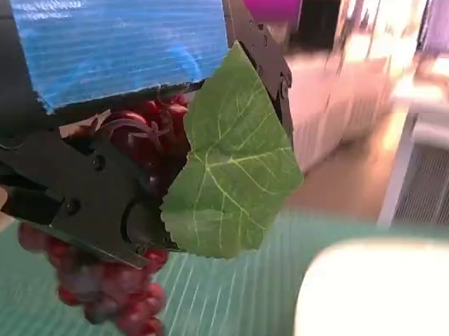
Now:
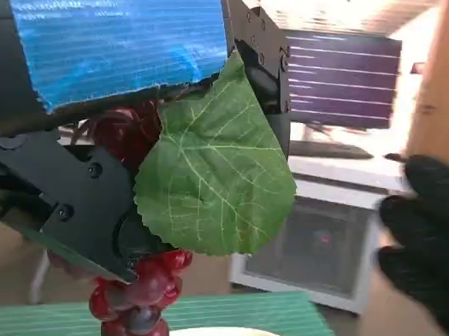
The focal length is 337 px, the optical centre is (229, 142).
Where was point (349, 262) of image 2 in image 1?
out of view
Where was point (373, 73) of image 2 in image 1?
out of view
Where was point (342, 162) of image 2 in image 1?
out of view
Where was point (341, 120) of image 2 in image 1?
out of view
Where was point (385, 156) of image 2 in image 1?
out of view
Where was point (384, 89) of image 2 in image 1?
out of view
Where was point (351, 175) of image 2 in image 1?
out of view
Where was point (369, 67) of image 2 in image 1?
out of view
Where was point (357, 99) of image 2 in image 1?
out of view
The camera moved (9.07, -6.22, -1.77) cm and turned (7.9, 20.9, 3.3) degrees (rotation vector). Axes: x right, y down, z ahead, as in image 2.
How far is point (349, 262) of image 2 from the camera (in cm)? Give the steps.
In image 1: out of view, so can't triangulate
Estimated depth ~ 140.9 cm
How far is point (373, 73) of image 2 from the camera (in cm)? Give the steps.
In image 1: out of view, so can't triangulate
Estimated depth ~ 139.2 cm
